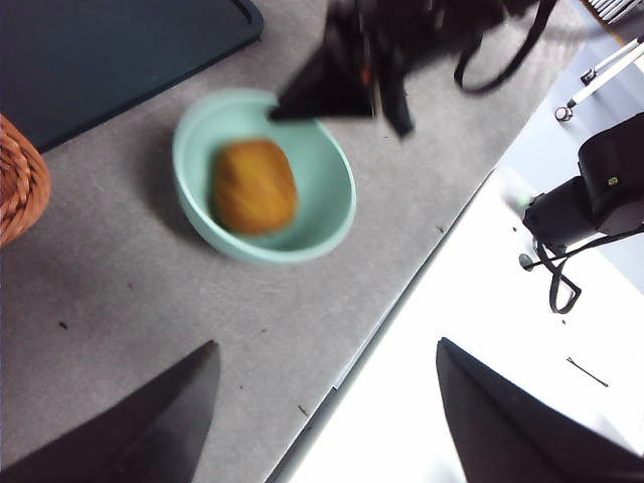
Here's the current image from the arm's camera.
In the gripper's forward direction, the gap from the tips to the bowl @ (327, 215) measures 21.9cm.
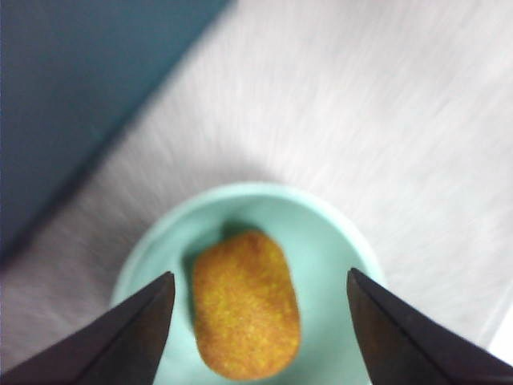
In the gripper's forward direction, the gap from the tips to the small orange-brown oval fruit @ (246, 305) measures 3.2cm.
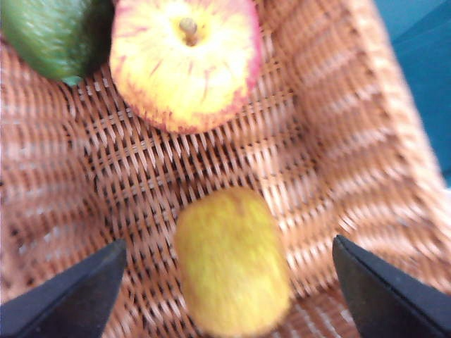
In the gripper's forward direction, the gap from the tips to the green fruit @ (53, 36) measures 5.6cm.
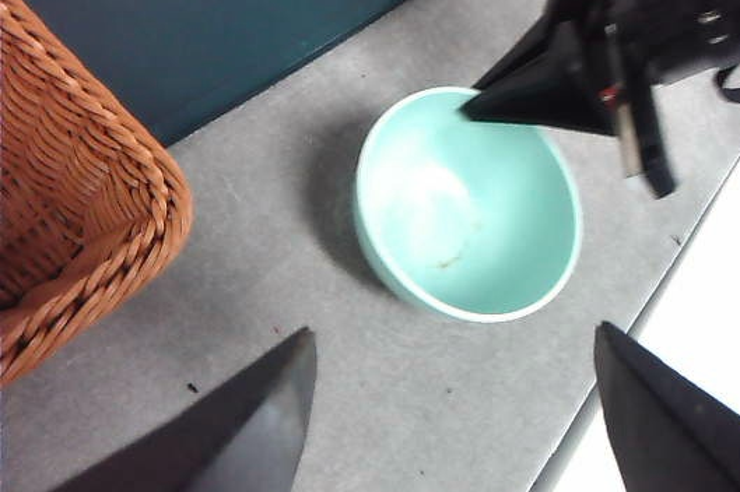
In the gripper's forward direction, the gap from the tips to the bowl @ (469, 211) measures 23.7cm.
